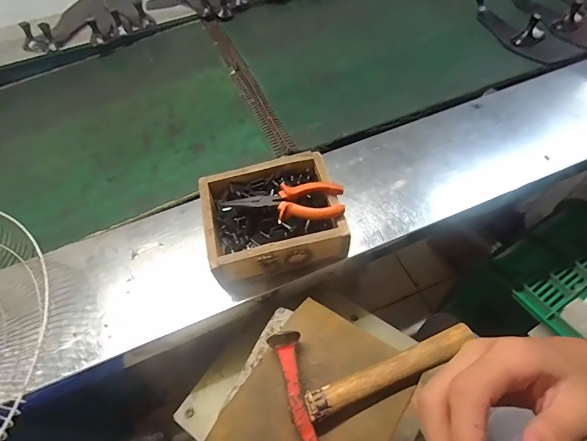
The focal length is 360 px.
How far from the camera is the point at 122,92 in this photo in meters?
0.799

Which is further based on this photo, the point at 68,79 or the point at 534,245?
the point at 68,79

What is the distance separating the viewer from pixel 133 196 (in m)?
0.623

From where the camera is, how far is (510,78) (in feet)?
2.334

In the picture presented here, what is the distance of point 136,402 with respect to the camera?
100.0 centimetres

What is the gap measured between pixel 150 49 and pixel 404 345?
2.777ft

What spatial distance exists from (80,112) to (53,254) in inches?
15.84

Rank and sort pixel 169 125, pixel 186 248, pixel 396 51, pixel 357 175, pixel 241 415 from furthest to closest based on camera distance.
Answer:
pixel 396 51, pixel 169 125, pixel 357 175, pixel 186 248, pixel 241 415

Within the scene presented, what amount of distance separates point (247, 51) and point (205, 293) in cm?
58.3

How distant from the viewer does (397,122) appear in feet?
2.165

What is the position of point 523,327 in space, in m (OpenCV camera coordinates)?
(0.586, 0.271, 0.911)

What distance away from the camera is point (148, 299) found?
487mm

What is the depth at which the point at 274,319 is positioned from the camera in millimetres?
421

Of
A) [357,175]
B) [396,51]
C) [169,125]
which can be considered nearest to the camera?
[357,175]

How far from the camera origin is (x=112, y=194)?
0.627 meters

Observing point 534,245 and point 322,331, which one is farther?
point 534,245

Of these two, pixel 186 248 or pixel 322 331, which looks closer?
pixel 322 331

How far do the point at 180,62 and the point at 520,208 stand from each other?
1.042 m

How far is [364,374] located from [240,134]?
0.473 metres

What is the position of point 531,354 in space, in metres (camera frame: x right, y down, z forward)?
(0.135, 0.076, 0.204)

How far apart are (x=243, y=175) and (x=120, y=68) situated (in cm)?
55.3

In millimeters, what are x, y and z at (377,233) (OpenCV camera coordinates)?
(122, 19, 520)

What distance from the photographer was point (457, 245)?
1.242 m
